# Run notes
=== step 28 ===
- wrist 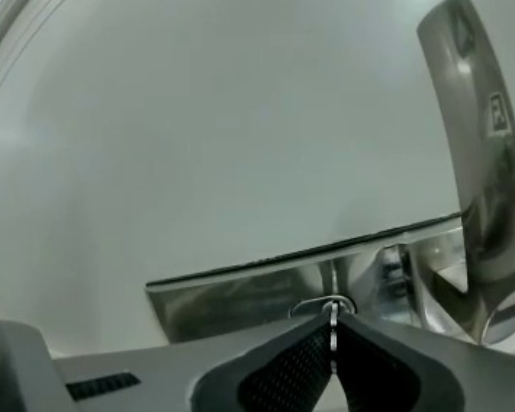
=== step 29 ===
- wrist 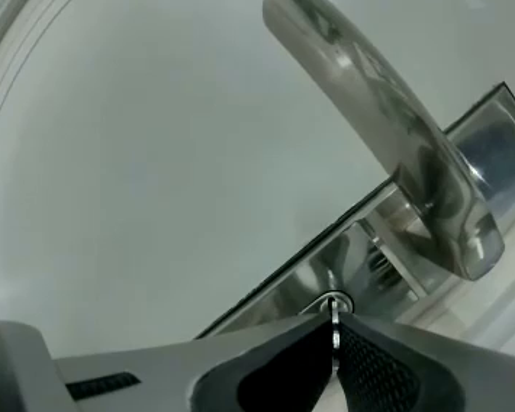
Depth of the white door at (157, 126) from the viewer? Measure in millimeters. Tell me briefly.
Maybe 156 mm.
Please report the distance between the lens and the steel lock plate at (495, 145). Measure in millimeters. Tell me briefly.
Maybe 80 mm.
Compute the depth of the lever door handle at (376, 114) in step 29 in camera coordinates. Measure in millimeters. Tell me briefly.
Roughly 55 mm from the viewpoint.
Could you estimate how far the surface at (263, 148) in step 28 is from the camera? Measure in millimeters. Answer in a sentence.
The surface at (263, 148) in step 28 sits about 134 mm away.
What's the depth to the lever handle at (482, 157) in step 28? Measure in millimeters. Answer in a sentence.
I'd say 42 mm.
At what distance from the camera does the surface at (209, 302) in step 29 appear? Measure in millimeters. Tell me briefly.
145 mm from the camera.
